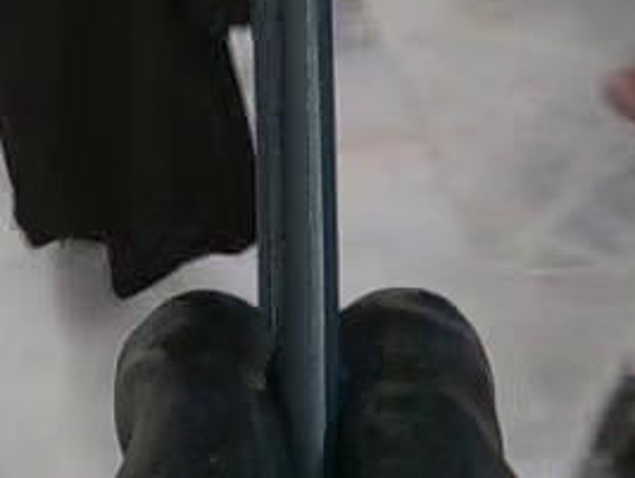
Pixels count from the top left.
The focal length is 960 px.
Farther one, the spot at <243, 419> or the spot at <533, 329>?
The spot at <533, 329>, I'd say.
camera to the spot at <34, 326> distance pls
30.5 inches, roughly.
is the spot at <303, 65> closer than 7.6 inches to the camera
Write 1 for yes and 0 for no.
1
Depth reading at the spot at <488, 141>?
36.8 inches, roughly.
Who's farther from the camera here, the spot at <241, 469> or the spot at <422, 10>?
The more distant is the spot at <422, 10>.
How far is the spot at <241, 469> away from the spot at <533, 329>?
I get 32.4 inches.
